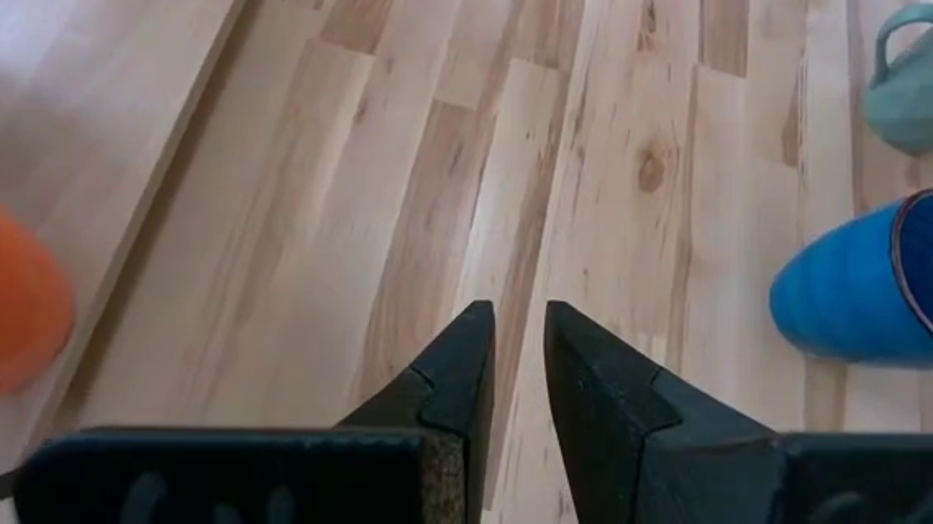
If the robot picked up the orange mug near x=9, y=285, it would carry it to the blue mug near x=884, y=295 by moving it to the right in the frame.
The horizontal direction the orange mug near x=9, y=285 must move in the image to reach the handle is right.
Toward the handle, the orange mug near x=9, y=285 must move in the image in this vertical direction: up.
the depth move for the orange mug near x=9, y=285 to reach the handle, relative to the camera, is farther
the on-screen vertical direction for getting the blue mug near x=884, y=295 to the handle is up
